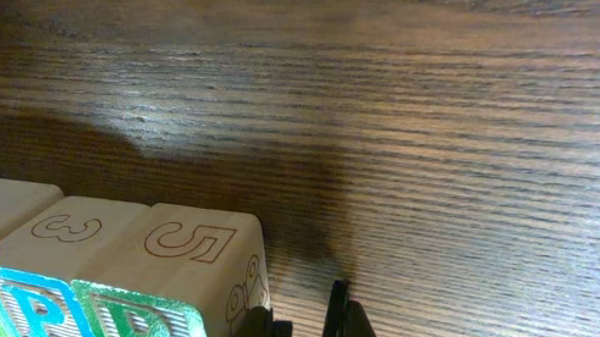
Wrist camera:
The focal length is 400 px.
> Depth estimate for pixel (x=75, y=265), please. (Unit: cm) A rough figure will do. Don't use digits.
Eight centimetres.
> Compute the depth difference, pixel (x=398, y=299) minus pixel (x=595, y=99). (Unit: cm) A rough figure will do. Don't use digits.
Three centimetres.
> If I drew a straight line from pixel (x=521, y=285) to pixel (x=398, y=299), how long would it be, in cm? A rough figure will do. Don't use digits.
Three centimetres.
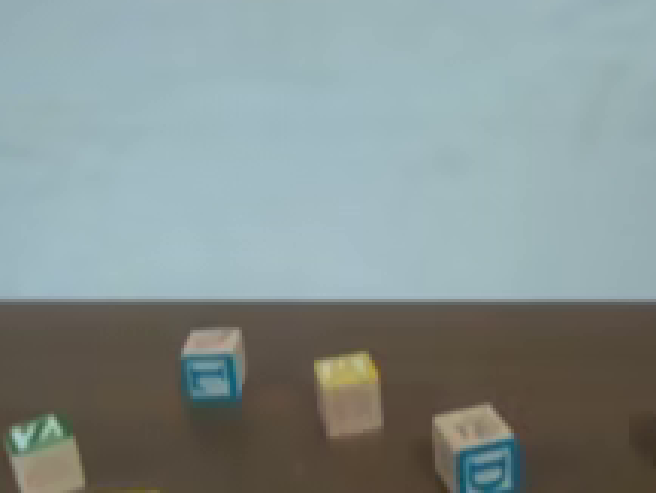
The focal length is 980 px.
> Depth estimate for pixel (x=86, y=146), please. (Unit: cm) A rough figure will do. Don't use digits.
Sixty-eight centimetres.
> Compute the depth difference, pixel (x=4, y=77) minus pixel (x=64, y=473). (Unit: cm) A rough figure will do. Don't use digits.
Seventeen centimetres.
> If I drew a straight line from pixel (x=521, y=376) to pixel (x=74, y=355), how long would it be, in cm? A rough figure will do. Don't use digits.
Twenty-nine centimetres.
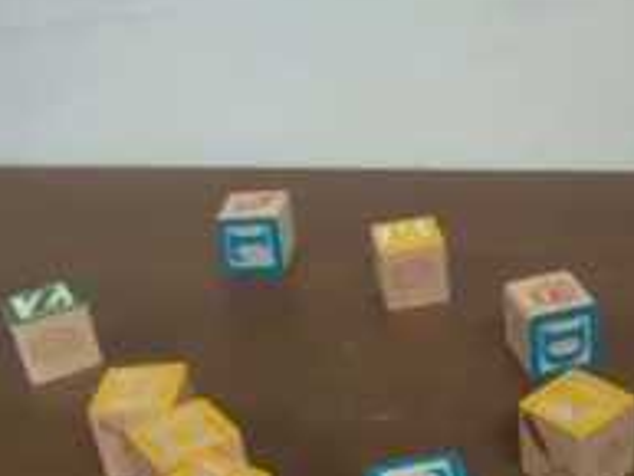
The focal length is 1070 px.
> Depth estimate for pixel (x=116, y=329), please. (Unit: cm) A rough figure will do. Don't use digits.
Fifty-two centimetres.
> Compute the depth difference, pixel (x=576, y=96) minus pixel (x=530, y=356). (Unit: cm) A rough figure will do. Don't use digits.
Seventeen centimetres.
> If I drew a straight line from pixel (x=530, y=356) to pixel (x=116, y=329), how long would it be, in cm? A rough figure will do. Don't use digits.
Twenty centimetres.
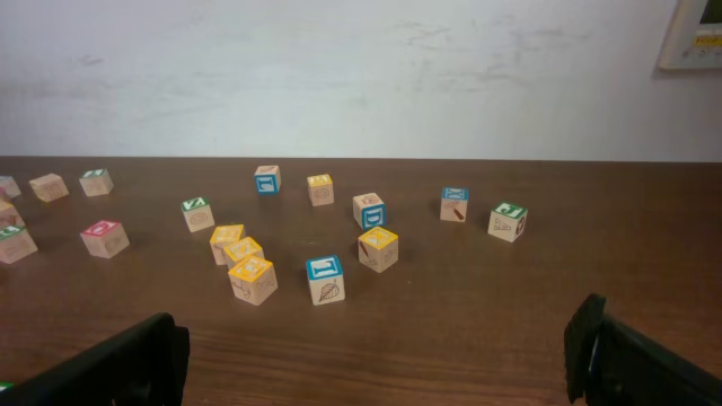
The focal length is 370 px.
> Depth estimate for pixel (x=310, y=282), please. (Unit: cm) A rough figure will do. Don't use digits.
Thirty-two centimetres.
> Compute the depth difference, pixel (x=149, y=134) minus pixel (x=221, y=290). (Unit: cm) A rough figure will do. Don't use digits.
Thirty-one centimetres.
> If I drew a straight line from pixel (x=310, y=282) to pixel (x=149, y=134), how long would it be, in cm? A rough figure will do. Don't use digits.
Fifty-two centimetres.
